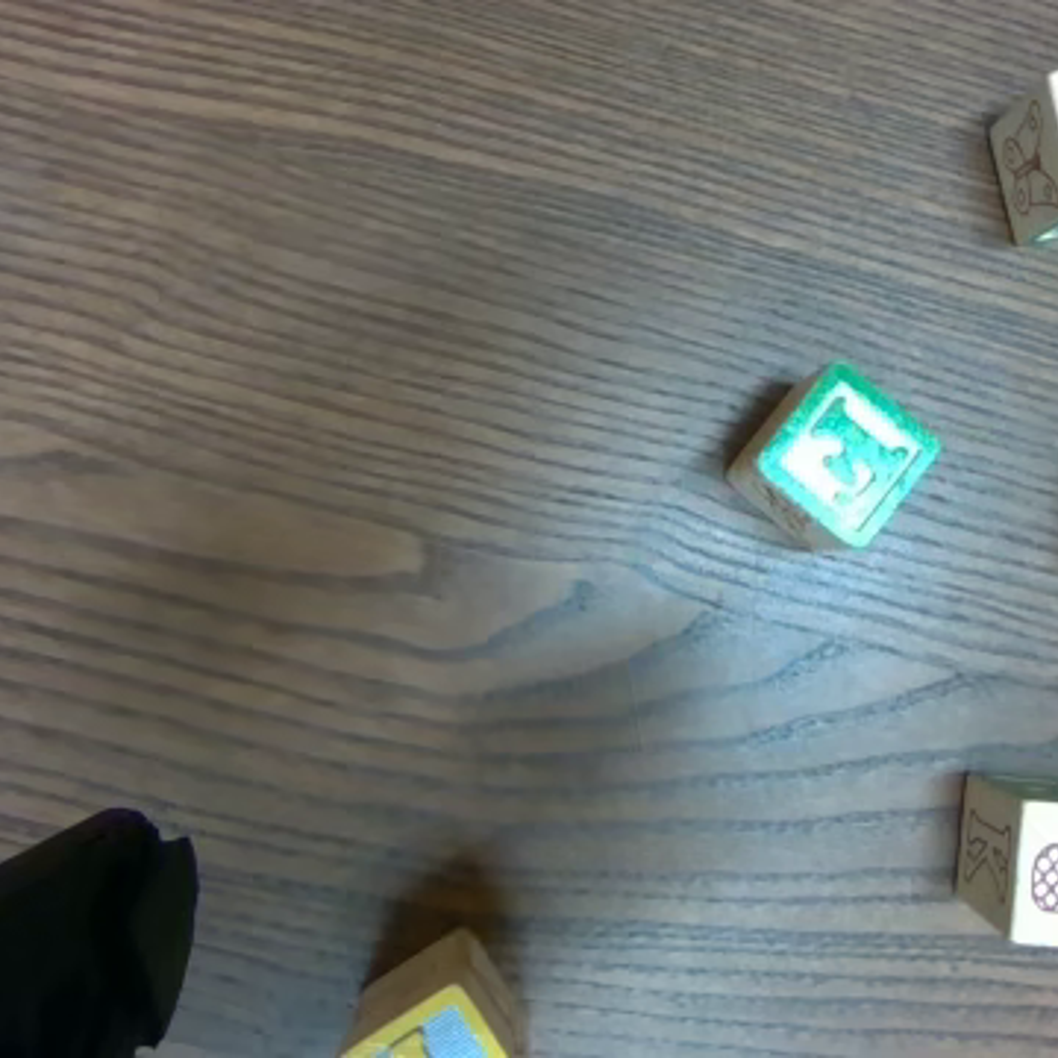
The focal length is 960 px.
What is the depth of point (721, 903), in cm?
22.5
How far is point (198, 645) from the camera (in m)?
0.216
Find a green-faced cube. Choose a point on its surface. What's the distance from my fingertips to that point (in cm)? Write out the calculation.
Where the fingertips would meet: pixel (622, 871), depth: about 9.5 cm
Green-faced cube: pixel (841, 454), depth: about 20.1 cm
Forward = object depth - fingertip depth = 20.1 - 9.5 = 10.6 cm
Right of the fingertips: about 4.5 cm
Down from the fingertips: about -5.0 cm
Straight-line distance = sqrt(forward^2 + right^2 + down^2) = sqrt(10.6^2 + 4.5^2 + (-5.0)^2) = 12.6 cm
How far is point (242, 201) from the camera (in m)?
0.221
